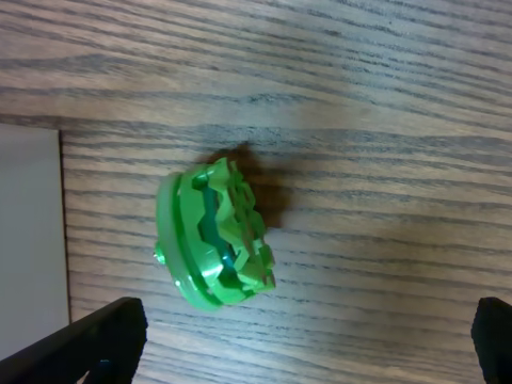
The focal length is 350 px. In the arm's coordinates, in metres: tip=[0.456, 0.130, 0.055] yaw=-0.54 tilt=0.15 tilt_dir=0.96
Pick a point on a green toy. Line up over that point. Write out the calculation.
Green toy: at (213, 237)
Spot straight below the gripper: (303, 232)
Gap right in the picture ≈ -0.026 m
Gap up in the picture ≈ 0.017 m
Picture right, in the arm's axes = (cos(yaw), sin(yaw)) = (cos(-0.54), sin(-0.54)) = (0.858, -0.514)
Picture up, in the arm's axes = (-sin(yaw), cos(yaw)) = (0.514, 0.858)
Move = gap right × picture right + gap up × picture up = -0.026 × (0.858, -0.514) + 0.017 × (0.514, 0.858) = (-0.014, 0.028) m
Target = tip + move = (0.456, 0.130) + (-0.014, 0.028) = (0.442, 0.158) m
Distance to move = √((-0.014)² + 0.028²) = 0.031 m
Lined up already (within 0.02 m)? 0.031 ≥ 0.02, so no
